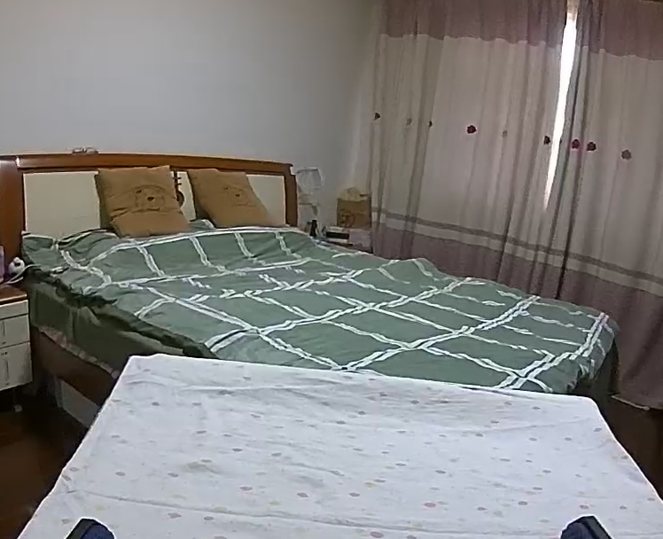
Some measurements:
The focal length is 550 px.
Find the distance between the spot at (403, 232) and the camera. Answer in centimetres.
384.2 cm.
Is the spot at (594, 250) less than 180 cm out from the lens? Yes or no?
No.
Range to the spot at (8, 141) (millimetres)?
2143 mm.
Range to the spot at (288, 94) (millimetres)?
3517 mm.
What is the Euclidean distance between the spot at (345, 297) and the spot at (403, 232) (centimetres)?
187.1 cm.
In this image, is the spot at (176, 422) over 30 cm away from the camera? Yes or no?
Yes.
